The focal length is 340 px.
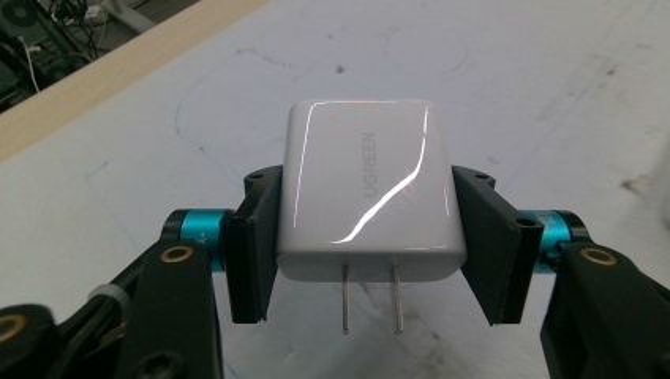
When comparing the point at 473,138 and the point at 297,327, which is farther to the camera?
the point at 473,138

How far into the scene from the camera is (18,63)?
102.1 centimetres

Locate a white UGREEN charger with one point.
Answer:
(367, 190)

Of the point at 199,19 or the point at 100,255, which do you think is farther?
the point at 199,19

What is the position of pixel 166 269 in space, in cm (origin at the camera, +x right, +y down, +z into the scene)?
(-3.1, 1.5, 6.4)

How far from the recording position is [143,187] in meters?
0.17

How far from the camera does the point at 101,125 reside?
0.20 m

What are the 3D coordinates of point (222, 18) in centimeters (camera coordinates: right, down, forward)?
(-8.2, -12.4, 24.6)

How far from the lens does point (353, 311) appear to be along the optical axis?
0.438ft

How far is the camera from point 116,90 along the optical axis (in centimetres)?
21.8

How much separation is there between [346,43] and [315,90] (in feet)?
0.15

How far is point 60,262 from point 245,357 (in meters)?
0.10

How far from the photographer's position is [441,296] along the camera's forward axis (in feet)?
0.44

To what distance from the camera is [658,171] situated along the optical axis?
0.15 m

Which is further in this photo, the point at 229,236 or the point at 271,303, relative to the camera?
the point at 271,303

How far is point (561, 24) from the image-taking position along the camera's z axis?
211 millimetres

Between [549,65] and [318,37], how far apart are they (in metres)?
0.14

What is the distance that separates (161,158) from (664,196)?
9.36 inches
